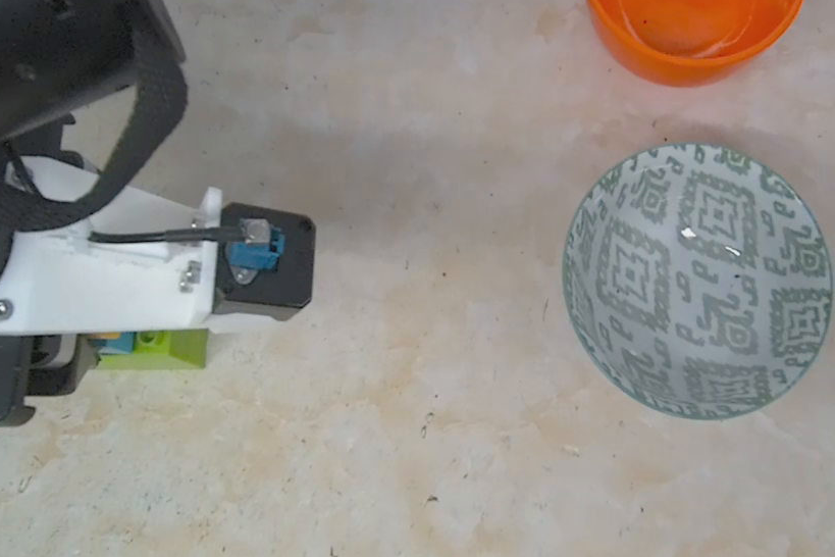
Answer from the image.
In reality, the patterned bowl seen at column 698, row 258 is 11.4 centimetres wide.
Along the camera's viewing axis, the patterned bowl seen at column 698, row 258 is 32.9 centimetres out.
